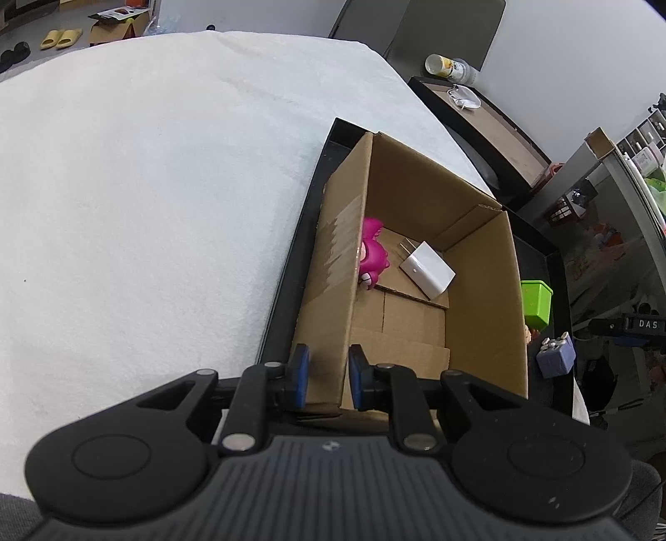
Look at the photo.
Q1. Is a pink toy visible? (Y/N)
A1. Y.

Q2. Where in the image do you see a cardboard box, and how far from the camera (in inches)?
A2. (483, 300), 9.9 inches

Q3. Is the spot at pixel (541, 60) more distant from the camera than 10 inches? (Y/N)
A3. Y.

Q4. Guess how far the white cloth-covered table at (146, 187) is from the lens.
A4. 9.4 inches.

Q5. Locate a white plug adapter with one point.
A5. (427, 275)

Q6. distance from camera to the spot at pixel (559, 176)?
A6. 16.5 inches.

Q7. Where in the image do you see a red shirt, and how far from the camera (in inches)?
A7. This photo doesn't show any red shirt.

